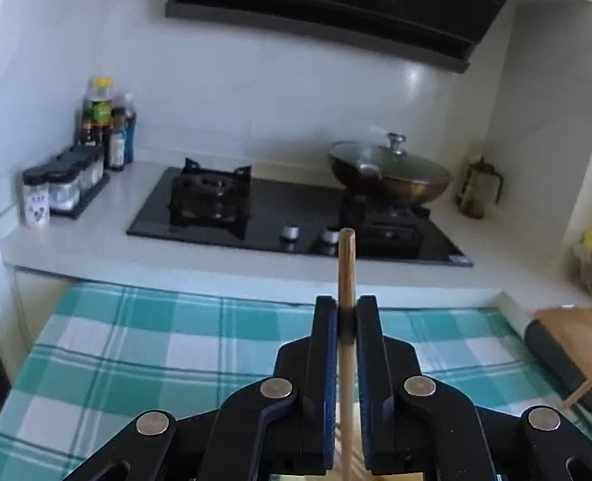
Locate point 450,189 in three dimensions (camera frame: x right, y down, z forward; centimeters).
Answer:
(52.5, -16.9, 129.0)

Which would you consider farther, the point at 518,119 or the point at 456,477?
the point at 518,119

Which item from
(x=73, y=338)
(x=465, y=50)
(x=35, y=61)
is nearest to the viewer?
(x=73, y=338)

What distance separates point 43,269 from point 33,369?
0.249m

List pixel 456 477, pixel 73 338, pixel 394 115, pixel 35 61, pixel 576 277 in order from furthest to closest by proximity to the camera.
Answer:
pixel 394 115 > pixel 576 277 > pixel 35 61 > pixel 73 338 > pixel 456 477

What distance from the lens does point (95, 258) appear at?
2.129 ft

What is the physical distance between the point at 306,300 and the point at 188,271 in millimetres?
217

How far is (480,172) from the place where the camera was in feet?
3.755

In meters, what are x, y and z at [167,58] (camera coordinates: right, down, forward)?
(-0.385, -0.511, 1.031)

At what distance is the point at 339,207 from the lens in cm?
104.4

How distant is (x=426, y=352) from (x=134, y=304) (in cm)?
50.6

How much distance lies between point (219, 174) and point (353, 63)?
20.47 inches

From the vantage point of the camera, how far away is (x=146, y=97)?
1.071 metres

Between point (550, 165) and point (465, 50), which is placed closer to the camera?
point (550, 165)

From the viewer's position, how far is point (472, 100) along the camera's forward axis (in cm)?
117.0

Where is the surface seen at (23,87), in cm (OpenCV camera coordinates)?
(-54.1, -27.6, 60.4)

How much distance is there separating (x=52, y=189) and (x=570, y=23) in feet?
4.396

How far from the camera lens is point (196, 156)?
117.0 centimetres

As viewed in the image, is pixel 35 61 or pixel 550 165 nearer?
pixel 35 61

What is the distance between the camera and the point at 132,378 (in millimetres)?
504

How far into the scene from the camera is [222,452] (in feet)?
0.204

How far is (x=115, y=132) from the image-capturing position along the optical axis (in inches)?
38.84

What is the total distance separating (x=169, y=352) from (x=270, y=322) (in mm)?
181
